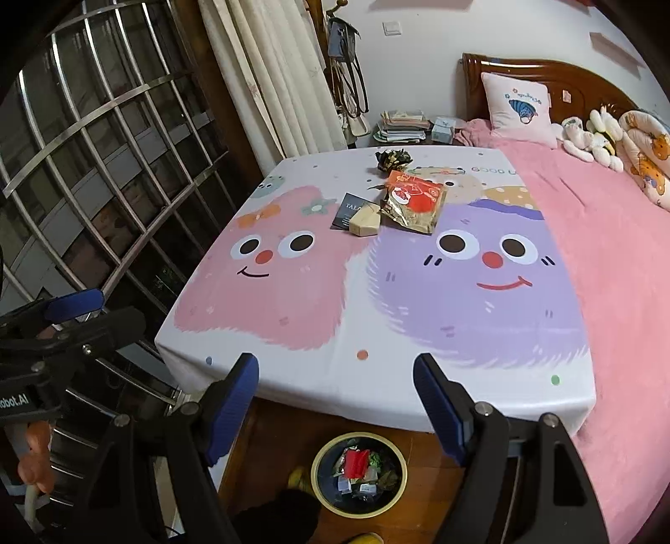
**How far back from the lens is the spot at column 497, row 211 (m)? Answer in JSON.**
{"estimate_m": 0.373}

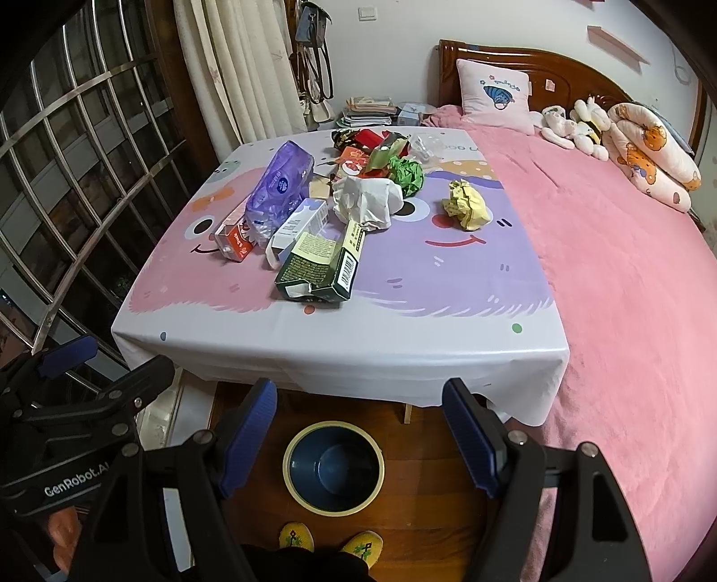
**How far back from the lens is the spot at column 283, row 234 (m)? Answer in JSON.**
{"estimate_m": 0.332}

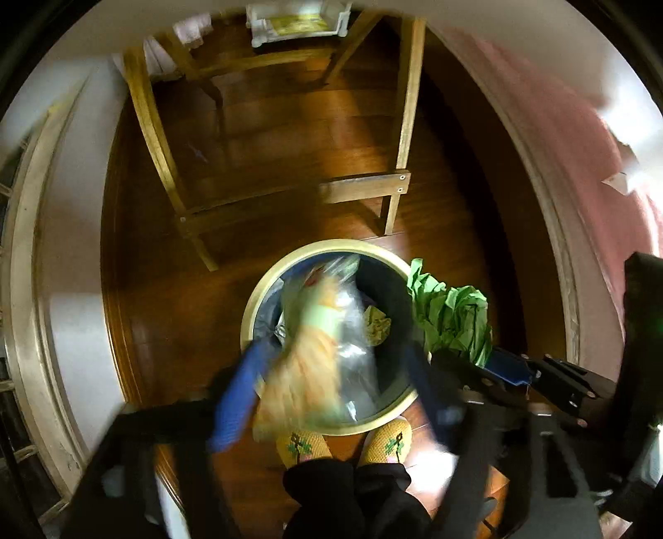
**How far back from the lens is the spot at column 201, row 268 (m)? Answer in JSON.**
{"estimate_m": 0.510}

